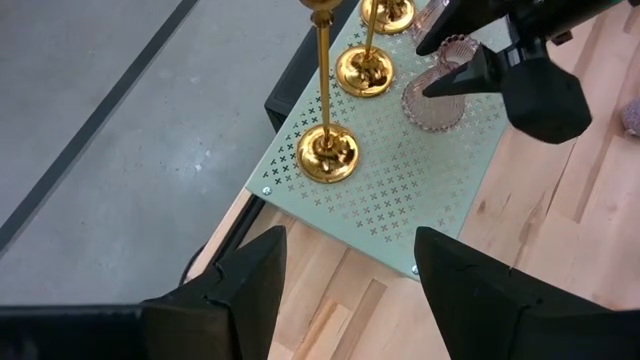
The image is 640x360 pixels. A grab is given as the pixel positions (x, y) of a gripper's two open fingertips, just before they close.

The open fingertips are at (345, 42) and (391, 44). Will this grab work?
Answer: Yes

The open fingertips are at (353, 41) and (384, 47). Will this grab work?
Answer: Yes

